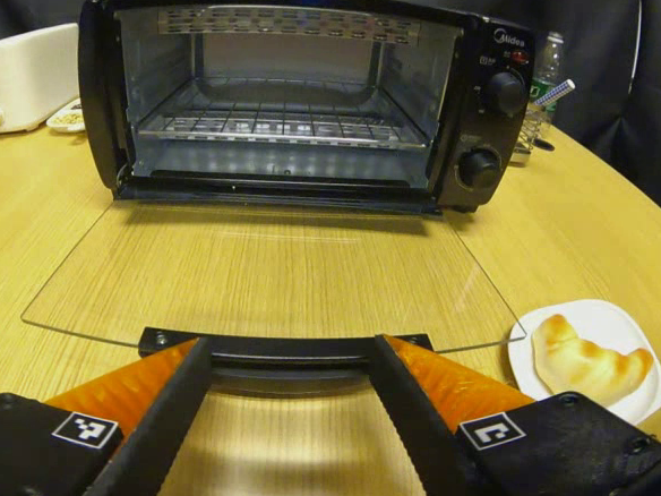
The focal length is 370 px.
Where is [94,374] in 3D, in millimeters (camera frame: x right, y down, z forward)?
(-120, 82, 151)

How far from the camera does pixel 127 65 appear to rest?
0.19 m

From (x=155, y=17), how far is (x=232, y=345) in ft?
0.80

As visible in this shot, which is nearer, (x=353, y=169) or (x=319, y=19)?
(x=319, y=19)

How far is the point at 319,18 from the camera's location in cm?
18.4

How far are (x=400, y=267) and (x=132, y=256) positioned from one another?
0.607 feet

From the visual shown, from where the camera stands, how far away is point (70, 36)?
36.8cm

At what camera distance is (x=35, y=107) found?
1.089 feet

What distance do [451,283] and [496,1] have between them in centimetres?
69.7

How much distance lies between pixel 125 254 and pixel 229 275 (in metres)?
0.08

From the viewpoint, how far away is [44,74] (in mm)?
329

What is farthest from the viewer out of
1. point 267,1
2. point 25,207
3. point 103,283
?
point 25,207

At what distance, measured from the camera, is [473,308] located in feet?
0.73

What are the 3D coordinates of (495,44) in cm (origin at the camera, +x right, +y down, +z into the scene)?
(11.6, -14.7, 18.8)

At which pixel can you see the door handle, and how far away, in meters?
(285, 343), 0.171 meters

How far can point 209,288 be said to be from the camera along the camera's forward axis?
0.21 meters

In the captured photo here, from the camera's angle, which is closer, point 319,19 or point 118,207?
point 319,19

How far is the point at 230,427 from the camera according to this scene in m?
0.15
